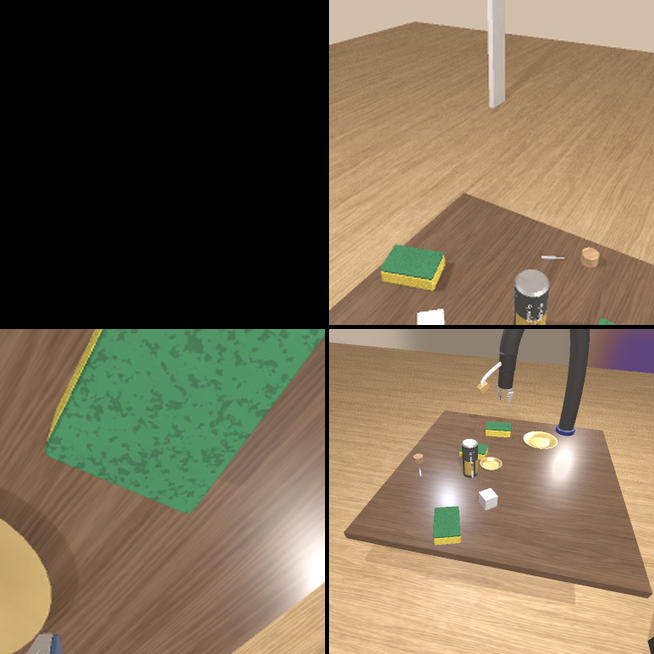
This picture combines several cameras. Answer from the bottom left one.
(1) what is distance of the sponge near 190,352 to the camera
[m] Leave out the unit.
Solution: 0.180
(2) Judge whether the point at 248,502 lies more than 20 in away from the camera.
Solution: Nope
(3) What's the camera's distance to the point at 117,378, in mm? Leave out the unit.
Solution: 185
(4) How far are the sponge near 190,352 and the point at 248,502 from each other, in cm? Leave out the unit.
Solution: 11.5
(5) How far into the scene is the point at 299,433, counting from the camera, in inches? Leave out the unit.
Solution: 9.7
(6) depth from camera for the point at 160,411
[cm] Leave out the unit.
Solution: 19.5
